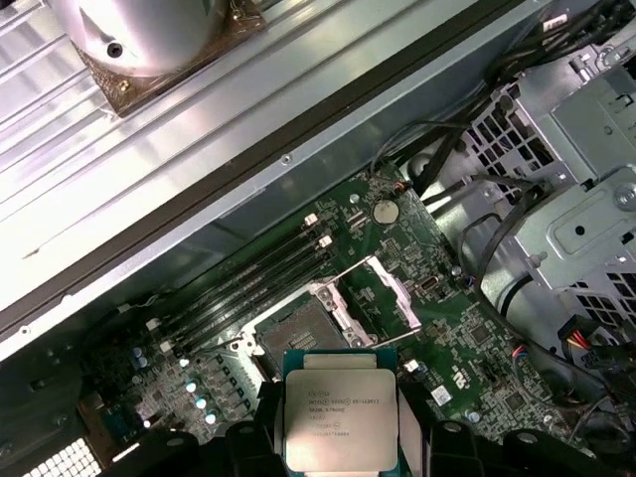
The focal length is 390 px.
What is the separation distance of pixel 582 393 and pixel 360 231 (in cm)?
21.6

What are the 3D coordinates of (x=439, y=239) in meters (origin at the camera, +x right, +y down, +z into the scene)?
(0.099, -0.003, 0.319)

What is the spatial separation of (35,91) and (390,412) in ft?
1.369

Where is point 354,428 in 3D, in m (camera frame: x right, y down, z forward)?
(0.013, 0.068, 0.144)

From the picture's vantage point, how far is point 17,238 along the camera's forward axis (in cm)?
35.2

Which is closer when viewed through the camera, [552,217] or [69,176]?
[552,217]

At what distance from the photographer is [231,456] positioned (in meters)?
0.095

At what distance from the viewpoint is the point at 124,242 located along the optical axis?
0.172m

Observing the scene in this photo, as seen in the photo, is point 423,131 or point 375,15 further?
point 375,15

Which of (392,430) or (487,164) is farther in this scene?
(487,164)

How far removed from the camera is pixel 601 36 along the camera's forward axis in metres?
0.220

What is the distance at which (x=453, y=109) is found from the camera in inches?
12.65

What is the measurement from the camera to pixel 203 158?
0.352 metres

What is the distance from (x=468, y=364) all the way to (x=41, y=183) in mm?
405

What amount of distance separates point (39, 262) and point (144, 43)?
0.701ft

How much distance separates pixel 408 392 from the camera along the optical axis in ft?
0.457

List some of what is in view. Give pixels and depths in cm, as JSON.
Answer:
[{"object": "board", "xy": [467, 332], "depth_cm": 31.3}]

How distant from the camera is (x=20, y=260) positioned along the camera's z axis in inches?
13.78
